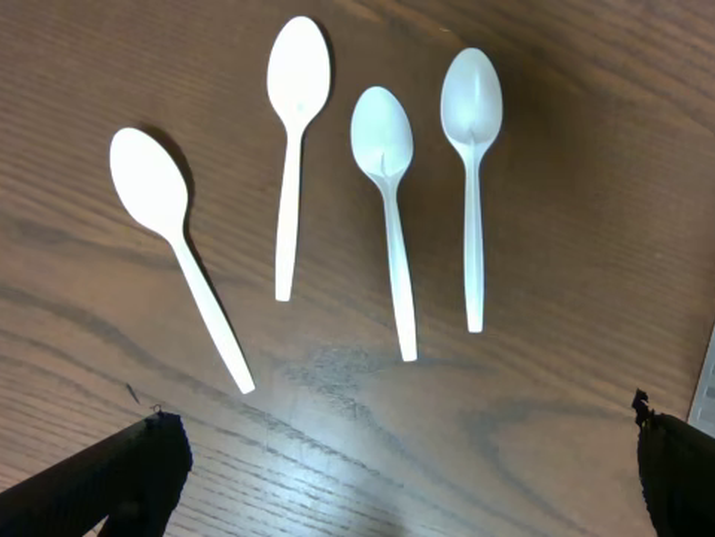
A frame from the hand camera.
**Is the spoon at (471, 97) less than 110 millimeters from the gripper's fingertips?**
no

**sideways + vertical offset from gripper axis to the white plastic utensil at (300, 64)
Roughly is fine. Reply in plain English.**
65 millimeters to the left and 55 millimeters up to line up with the white plastic utensil at (300, 64).

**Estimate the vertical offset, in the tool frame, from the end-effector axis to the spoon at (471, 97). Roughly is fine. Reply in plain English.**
For the arm to point straight at the spoon at (471, 97), its up/down shift in the end effector's frame is 37 millimeters up.

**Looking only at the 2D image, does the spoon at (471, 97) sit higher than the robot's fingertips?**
Yes.

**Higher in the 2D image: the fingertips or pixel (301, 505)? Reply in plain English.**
The fingertips are higher in the 2D image.

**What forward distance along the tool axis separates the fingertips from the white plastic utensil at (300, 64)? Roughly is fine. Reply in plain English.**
I'd say 244 millimeters.

